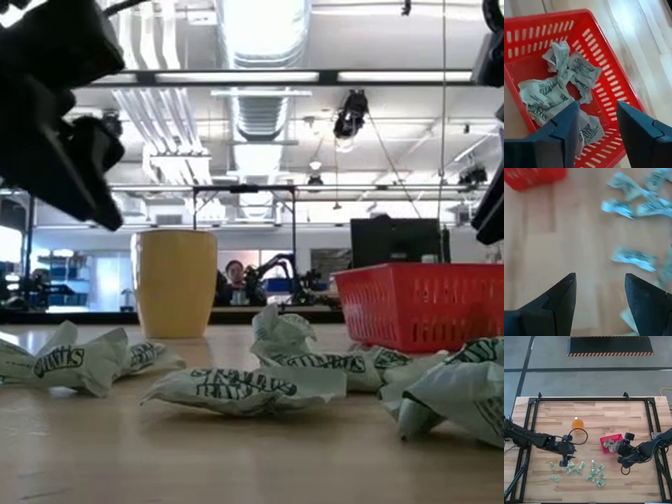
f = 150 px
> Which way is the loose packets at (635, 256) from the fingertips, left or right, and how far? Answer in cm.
right: 5.0 cm
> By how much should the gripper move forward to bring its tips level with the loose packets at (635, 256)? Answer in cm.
8.1 cm
